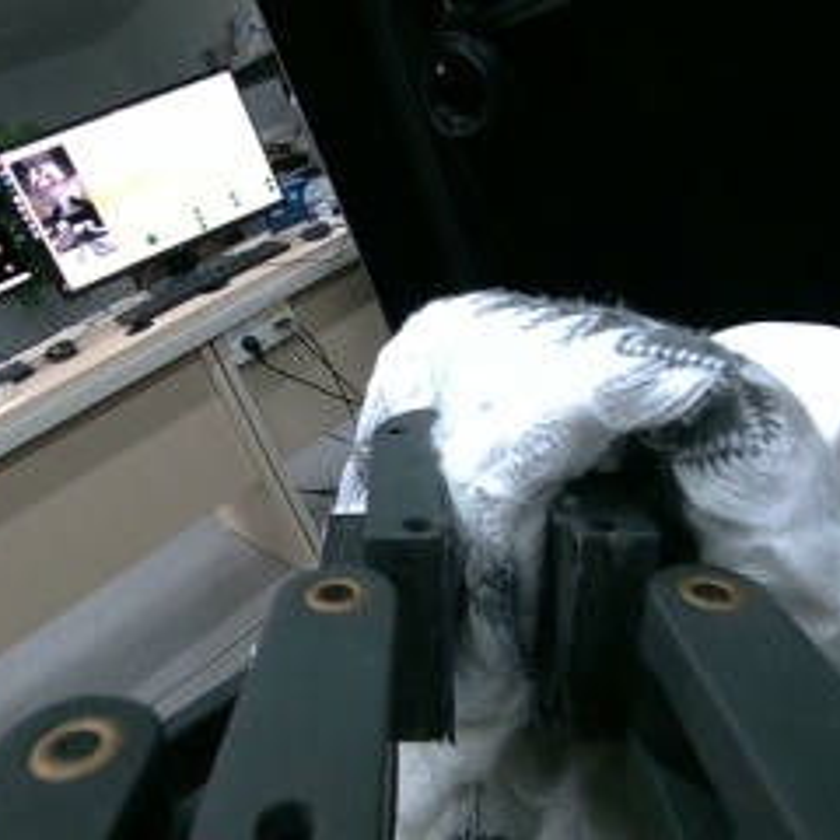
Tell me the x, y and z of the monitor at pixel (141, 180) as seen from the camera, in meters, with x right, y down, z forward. (-0.661, -0.584, 1.829)
